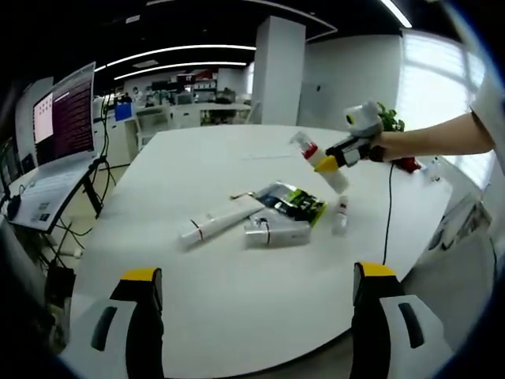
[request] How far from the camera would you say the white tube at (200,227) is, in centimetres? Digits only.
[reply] 27.8
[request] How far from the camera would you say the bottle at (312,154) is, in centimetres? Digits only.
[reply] 32.2
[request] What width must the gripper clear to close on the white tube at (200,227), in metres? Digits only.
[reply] 0.041
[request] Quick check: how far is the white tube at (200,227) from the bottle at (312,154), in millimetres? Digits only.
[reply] 256
